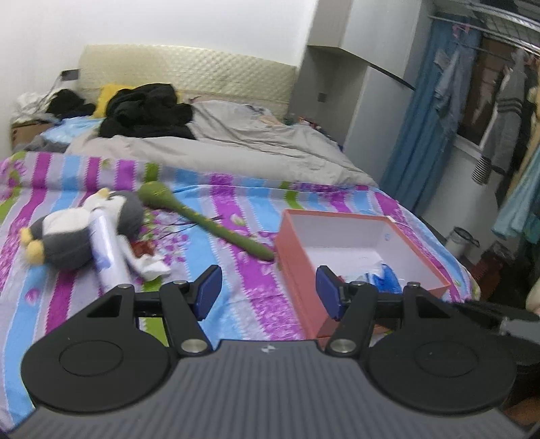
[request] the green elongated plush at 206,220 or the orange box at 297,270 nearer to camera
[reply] orange box
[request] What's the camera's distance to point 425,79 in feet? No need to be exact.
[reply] 7
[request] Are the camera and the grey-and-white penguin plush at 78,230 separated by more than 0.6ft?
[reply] Yes
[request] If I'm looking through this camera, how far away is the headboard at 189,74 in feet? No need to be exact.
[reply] 6
